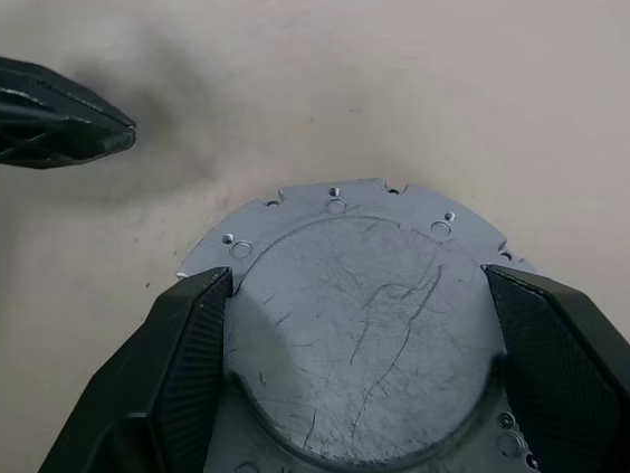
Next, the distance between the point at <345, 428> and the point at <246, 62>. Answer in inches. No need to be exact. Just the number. 7
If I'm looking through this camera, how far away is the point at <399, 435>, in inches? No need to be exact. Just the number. 3
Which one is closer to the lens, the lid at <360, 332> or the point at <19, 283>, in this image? lid at <360, 332>
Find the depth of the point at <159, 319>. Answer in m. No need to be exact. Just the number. 0.07
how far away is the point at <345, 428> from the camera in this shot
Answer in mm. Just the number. 80
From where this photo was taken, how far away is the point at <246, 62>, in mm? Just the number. 198
